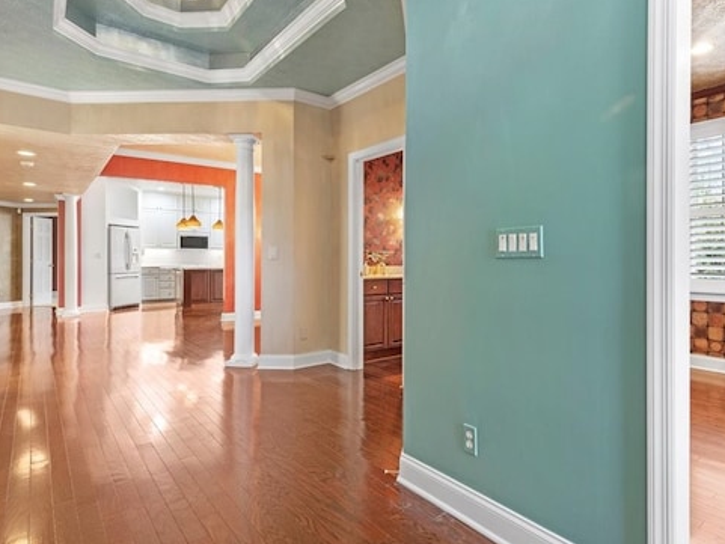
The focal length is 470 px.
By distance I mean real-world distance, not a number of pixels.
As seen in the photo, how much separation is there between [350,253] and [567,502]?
3651 millimetres

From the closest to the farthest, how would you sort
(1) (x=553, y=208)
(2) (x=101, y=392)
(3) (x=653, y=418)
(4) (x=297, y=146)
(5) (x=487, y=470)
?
(3) (x=653, y=418) < (1) (x=553, y=208) < (5) (x=487, y=470) < (2) (x=101, y=392) < (4) (x=297, y=146)

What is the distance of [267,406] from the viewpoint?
12.4 ft

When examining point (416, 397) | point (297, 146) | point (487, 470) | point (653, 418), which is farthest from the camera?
point (297, 146)

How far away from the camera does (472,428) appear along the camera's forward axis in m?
2.01

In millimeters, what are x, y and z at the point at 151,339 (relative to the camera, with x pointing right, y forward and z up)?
(-2958, 6976, -956)

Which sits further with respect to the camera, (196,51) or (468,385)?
(196,51)

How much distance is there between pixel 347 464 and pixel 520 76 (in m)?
2.15

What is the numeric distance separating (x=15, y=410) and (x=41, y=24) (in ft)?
9.41

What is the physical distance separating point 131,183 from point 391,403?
10.0m

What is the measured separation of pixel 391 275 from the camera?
18.5 feet

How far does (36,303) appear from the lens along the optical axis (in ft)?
40.9

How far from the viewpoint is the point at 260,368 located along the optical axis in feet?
16.5

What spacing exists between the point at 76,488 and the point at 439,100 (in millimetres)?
2600

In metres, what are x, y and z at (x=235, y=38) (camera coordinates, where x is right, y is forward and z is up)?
(-1.09, 4.19, 2.05)

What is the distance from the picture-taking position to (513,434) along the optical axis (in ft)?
5.95

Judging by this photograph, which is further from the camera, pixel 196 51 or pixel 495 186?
pixel 196 51

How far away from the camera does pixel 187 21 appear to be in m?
4.01

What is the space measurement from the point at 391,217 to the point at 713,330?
3.81 metres

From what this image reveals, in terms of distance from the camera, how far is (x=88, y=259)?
10.6 meters

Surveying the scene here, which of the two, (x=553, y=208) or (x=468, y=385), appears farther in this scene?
(x=468, y=385)

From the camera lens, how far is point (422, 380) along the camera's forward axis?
91.2 inches

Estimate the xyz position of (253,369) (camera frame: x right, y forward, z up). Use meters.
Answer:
(-1.11, 5.02, -1.02)
